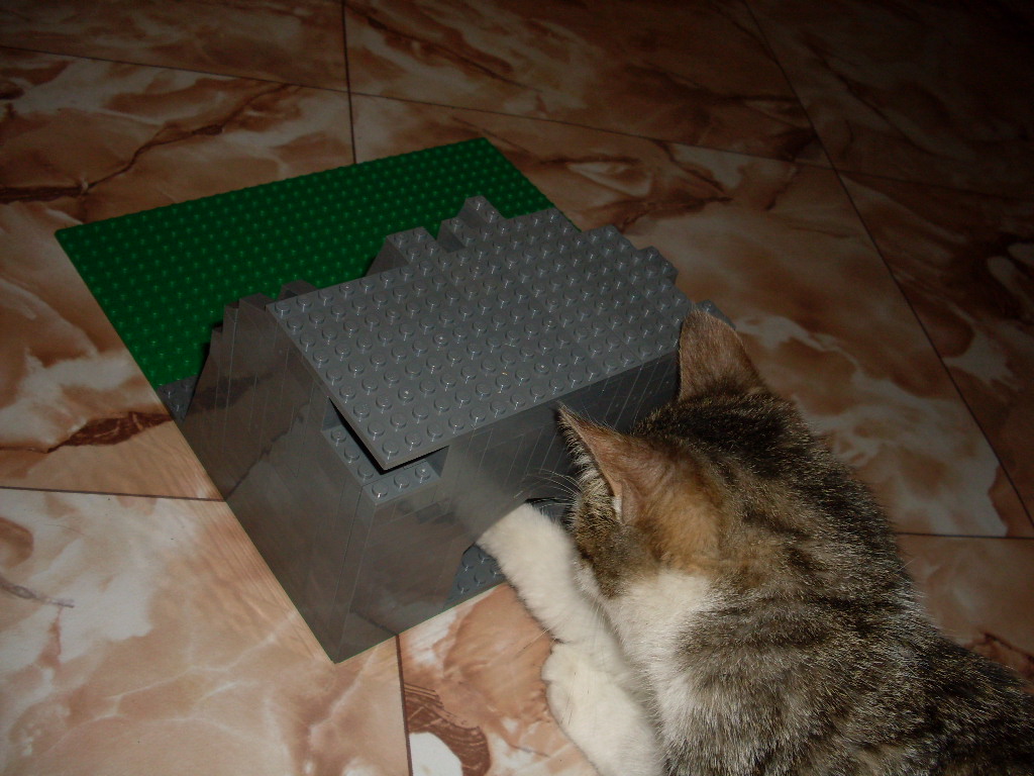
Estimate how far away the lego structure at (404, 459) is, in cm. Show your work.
Edge pixels: (228, 506), (677, 280)
Physical span: about 21.2 cm
Span in pixels = sqrt((677 - 228)^2 + (506 - 280)^2) = 503 px
Focal length: about 1130 px
Depth = focal length * physical span / span in pixels = 1130 * 21.2 / 503 = 47.6 cm
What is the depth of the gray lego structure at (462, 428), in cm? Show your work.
Edge pixels: (226, 500), (677, 271)
Physical span: about 21.2 cm
Span in pixels = sqrt((677 - 226)^2 + (500 - 271)^2) = 506 px
Depth = focal length * physical span / span in pixels = 1130 * 21.2 / 506 = 47.3 cm
